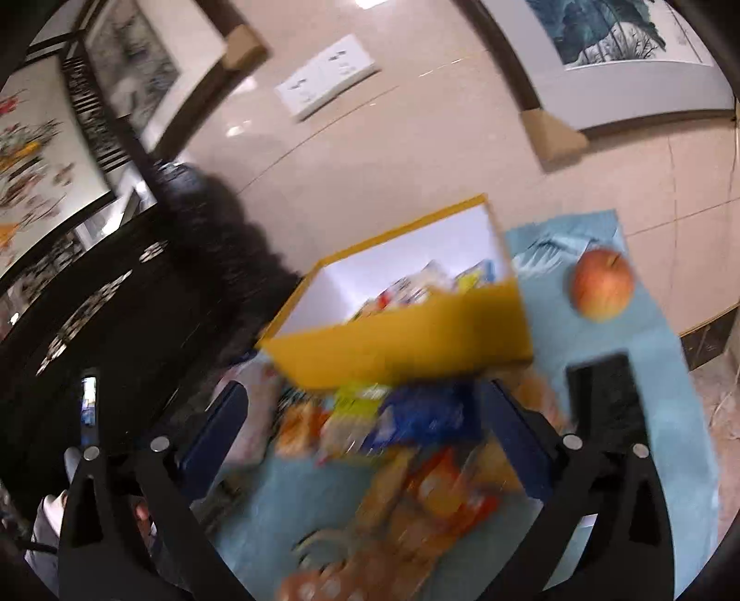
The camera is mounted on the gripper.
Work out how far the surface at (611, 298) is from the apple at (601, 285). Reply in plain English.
The surface at (611, 298) and the apple at (601, 285) are 1.8 centimetres apart.

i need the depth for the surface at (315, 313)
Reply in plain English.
The camera is separated from the surface at (315, 313) by 47.9 centimetres.

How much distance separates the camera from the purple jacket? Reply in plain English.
I can't see the purple jacket here.

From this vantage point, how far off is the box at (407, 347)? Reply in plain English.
Relative to the camera, the box at (407, 347) sits at a depth of 28.2 centimetres.

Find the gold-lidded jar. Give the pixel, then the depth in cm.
This image doesn't seem to have a gold-lidded jar in it.

